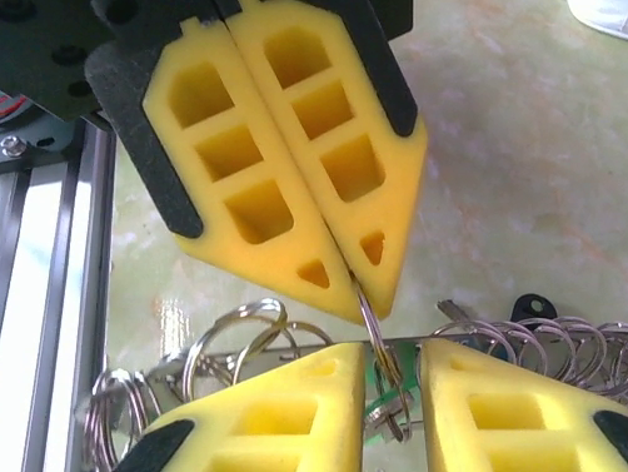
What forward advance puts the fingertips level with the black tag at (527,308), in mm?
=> around 124 millimetres
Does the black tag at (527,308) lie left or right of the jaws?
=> right
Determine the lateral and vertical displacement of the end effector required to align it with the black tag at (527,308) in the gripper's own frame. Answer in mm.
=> 70 millimetres right, then 92 millimetres down
